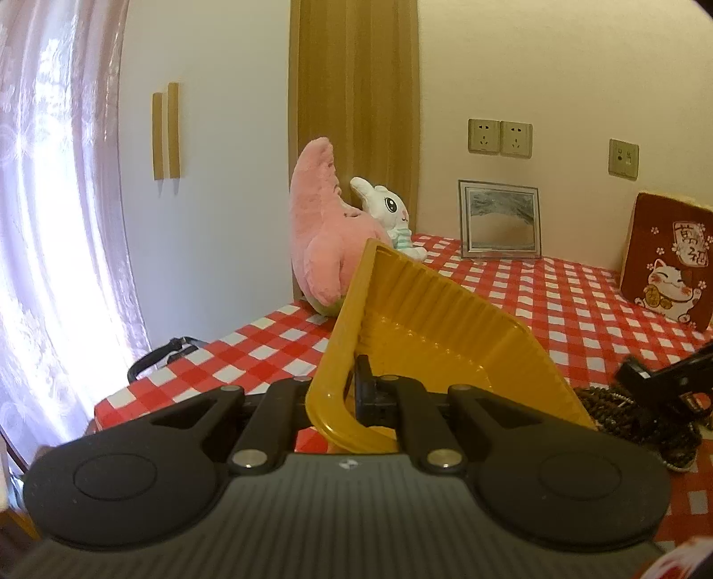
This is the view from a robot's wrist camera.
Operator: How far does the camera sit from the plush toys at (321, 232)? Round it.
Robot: Approx. 42 centimetres
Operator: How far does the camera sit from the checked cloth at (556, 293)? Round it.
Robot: Approx. 54 centimetres
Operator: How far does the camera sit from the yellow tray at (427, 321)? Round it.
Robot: Approx. 33 centimetres
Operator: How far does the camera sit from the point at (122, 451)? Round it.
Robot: Approx. 5 centimetres
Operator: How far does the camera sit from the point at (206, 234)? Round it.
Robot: Approx. 65 centimetres
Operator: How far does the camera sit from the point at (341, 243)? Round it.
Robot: Approx. 41 centimetres
